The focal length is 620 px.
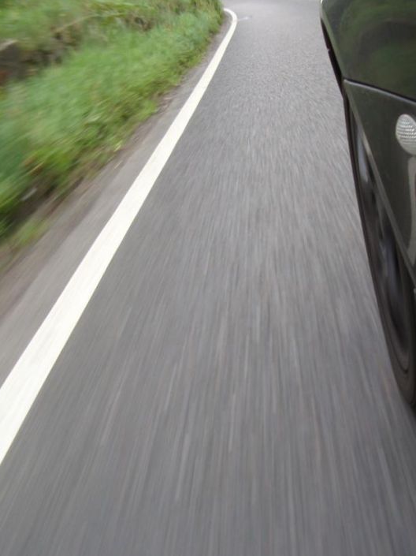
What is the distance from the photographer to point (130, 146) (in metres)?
6.00

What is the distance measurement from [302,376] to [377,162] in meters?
0.83

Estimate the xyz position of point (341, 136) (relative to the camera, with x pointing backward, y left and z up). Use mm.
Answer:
(-4728, -1034, 1097)

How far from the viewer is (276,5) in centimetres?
2059

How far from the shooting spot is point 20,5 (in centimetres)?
940

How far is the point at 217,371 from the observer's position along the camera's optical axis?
7.25 feet

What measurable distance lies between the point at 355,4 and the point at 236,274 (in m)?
1.49

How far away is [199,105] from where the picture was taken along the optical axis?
24.3 ft

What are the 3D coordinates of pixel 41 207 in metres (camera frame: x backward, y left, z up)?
(-4.50, 1.19, 0.51)

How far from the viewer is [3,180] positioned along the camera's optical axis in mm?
4263

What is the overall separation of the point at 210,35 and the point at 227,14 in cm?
781

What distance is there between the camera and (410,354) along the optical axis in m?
1.62

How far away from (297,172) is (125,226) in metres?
1.22

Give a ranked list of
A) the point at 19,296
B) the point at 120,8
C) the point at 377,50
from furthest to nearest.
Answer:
the point at 120,8, the point at 19,296, the point at 377,50

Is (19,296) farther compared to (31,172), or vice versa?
(31,172)

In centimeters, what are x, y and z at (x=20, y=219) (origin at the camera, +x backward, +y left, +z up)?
(-428, 127, 40)

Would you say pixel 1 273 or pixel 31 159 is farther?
pixel 31 159

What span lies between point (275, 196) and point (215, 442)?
2.21 m

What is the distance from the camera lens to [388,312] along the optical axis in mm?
1954

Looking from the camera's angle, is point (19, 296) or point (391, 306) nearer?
point (391, 306)

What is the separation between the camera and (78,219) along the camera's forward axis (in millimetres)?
4186

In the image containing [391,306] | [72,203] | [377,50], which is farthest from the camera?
[72,203]

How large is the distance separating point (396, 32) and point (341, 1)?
1.88 ft
